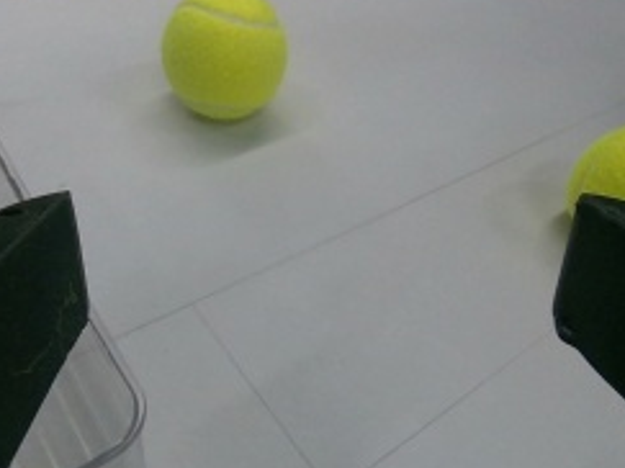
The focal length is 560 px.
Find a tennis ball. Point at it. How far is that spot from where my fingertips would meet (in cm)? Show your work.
Where the fingertips would meet: at (310, 246), depth ≈ 10.8 cm
Tennis ball: at (222, 45), depth ≈ 26.6 cm
Ahead = object depth − fingertip depth = 26.6 − 10.8 = 15.8 cm
Right of the fingertips ≈ -3.5 cm
Down from the fingertips ≈ -10.3 cm
Total distance = √(ahead² + right² + down²) = √(15.8² + (-3.5)² + (-10.3)²) = 19.2 cm
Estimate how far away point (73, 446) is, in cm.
18.3
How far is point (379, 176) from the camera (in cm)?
29.7
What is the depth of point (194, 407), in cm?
19.8
